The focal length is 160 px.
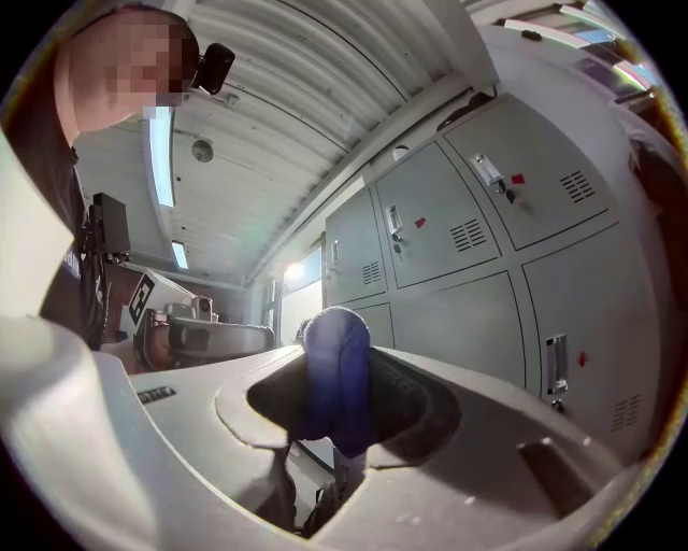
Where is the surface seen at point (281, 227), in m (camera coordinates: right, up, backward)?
(-0.983, 0.705, -2.473)

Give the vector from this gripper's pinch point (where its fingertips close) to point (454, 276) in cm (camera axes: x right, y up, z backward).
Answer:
(26.1, 4.3, -22.0)

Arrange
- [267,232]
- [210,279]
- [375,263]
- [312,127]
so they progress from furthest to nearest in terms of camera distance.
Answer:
[210,279], [267,232], [312,127], [375,263]

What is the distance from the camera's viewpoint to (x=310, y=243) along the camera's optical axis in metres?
2.481

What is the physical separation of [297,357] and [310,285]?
240.0cm

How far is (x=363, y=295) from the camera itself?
0.523 meters

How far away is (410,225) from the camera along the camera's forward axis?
0.441 meters

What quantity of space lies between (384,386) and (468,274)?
342 millimetres

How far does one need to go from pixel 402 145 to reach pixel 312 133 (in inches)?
44.83

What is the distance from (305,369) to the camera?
88mm

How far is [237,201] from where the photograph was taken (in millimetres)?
1834

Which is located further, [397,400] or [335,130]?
[335,130]

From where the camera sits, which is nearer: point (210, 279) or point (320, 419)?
point (320, 419)

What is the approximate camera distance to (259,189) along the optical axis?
1735 mm

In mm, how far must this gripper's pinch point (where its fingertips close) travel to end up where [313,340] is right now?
21

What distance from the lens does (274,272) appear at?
11.590 ft

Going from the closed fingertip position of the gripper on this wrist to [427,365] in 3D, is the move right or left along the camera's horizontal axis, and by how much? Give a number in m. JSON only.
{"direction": "right", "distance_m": 0.048}

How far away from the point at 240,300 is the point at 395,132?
5.114 m

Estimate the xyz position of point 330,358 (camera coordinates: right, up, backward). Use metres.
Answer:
(-0.007, -0.051, -0.087)

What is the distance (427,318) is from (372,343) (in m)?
0.184

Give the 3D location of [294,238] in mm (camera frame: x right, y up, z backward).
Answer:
(-716, 491, -2327)

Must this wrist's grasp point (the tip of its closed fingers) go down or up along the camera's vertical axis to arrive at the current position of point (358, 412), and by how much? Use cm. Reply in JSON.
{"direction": "down", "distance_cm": 2.9}

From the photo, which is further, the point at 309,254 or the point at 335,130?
the point at 309,254

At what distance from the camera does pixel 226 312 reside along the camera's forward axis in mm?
3998

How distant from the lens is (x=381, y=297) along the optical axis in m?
0.471

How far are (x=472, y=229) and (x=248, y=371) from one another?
0.442 metres

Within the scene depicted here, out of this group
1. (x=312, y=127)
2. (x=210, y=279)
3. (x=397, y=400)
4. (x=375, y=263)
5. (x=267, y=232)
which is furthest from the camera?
(x=210, y=279)
